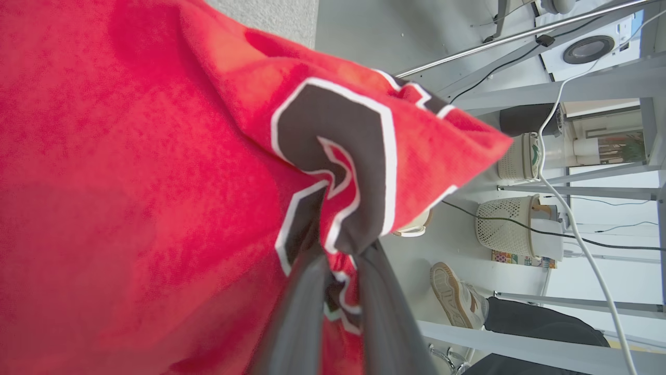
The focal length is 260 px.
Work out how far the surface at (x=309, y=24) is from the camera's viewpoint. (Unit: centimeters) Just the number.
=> 22.3
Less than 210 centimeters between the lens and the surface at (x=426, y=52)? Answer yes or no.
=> yes
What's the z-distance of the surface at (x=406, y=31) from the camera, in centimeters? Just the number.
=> 111.6
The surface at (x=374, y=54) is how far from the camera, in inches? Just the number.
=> 37.9
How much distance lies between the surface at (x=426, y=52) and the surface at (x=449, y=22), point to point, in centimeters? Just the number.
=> 37.8
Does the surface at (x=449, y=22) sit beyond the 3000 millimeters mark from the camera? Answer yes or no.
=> no
